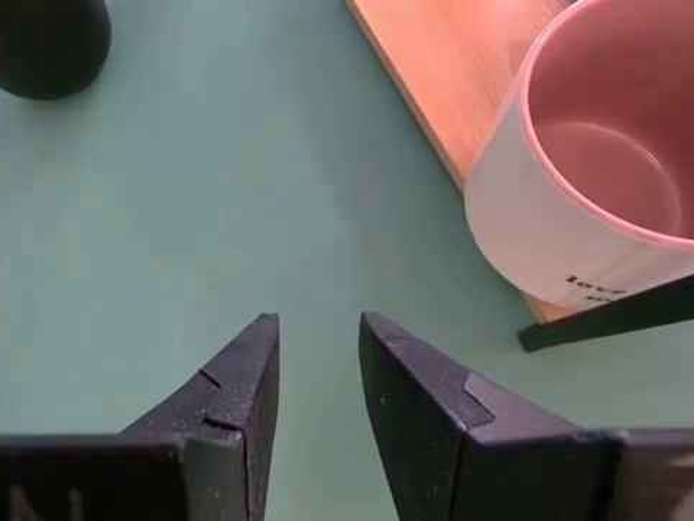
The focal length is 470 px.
Could you work out how far sideways the hand must move to line up with the pink-lined mug at pixel (613, 159)? Answer in meters. 0.142 m to the right
How far is the pink-lined mug at pixel (613, 159) beyond where the jaws currently end, along the gripper axis? Answer in meters. around 0.124 m
Vertical misalignment, gripper frame, to the pink-lined mug at pixel (613, 159): how much and which way? Answer in meters. 0.023 m up
